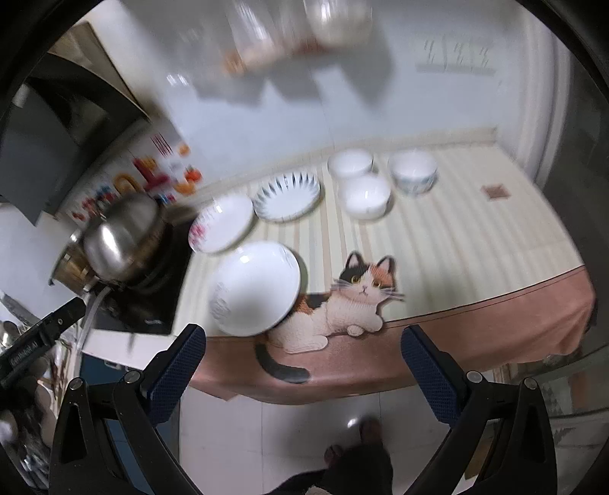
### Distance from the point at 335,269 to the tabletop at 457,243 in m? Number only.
0.257

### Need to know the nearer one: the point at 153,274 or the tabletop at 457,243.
tabletop at 457,243

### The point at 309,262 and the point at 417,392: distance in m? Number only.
0.860

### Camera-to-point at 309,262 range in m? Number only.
0.481

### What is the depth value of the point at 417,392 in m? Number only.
0.843

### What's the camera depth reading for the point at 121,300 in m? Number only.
0.611

